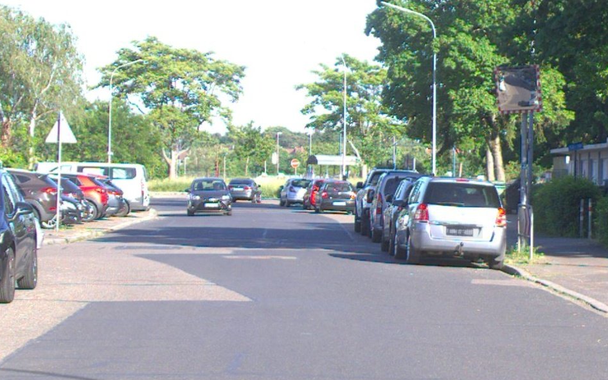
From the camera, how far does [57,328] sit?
21911 millimetres

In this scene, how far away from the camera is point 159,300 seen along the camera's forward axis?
26.2 metres

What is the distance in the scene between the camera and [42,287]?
28.4 m

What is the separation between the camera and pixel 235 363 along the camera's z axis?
1799 centimetres

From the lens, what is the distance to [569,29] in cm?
4690

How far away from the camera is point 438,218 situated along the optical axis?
38.8 meters

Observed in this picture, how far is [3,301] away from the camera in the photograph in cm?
2576

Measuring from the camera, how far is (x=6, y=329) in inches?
860

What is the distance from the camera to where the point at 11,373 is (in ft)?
56.9
